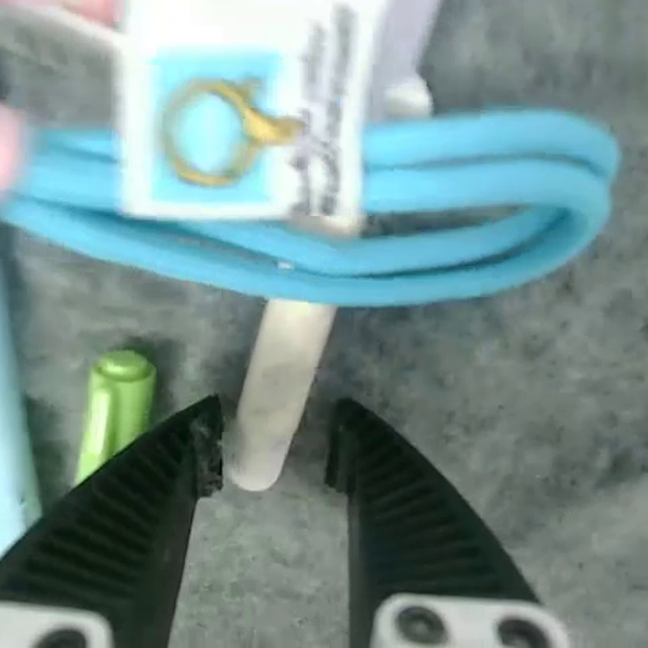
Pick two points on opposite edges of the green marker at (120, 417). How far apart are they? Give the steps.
Physical span ≈ 1.2 cm
Edges: (85, 413), (149, 421)
Span in the image = sqrt((149 - 85)^2 + (421 - 413)^2) = 64 px
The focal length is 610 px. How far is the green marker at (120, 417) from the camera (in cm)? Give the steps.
Depth = focal length * physical span / span in the image = 610 * 1.2 / 64 = 11.4 cm
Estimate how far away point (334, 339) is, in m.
0.121
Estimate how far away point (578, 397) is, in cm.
12.5
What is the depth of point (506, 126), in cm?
8.8
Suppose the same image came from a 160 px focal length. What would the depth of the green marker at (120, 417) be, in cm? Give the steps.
Depth = focal length * physical span / span in the image = 160 * 1.2 / 64 = 3.0 cm
